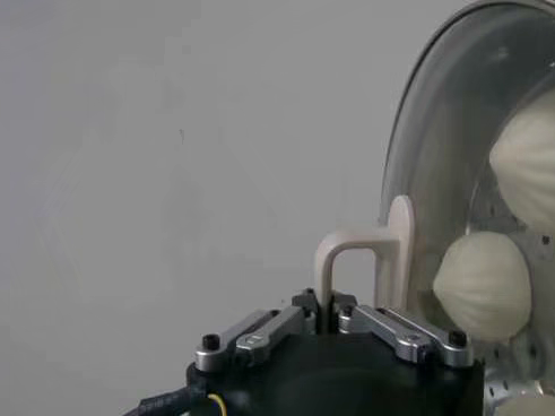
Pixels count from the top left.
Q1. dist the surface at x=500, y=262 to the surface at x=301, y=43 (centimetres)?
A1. About 36.1 cm.

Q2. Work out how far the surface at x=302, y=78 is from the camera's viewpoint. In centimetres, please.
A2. Roughly 47.6 cm from the viewpoint.

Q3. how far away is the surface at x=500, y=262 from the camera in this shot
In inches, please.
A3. Looks like 9.2 in.

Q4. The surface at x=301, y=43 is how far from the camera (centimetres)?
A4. Roughly 47.1 cm.

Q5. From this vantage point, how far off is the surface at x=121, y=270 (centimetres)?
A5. Depth: 52.5 cm.

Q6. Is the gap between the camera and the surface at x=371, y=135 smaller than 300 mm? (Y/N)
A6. N

